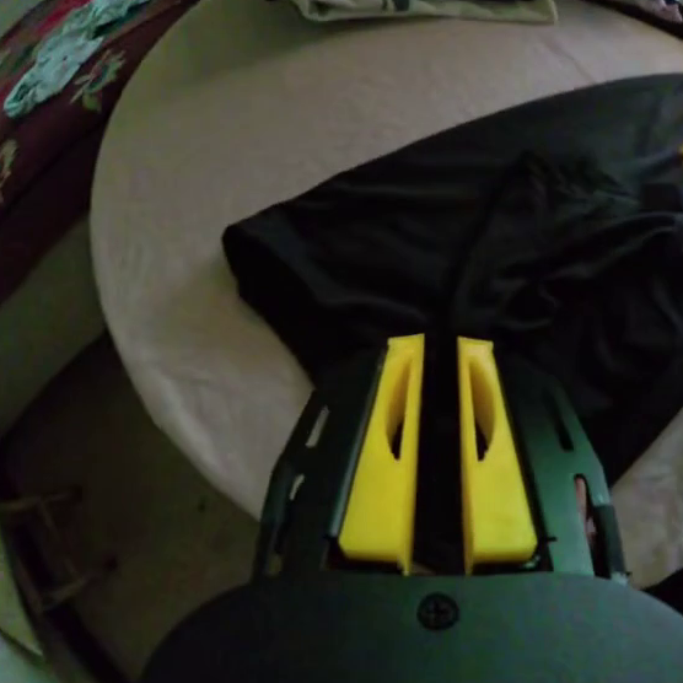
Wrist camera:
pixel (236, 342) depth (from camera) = 25 centimetres
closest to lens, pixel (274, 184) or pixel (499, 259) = Pixel (499, 259)
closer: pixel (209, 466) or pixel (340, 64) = Pixel (209, 466)
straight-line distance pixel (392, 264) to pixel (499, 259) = 8 centimetres
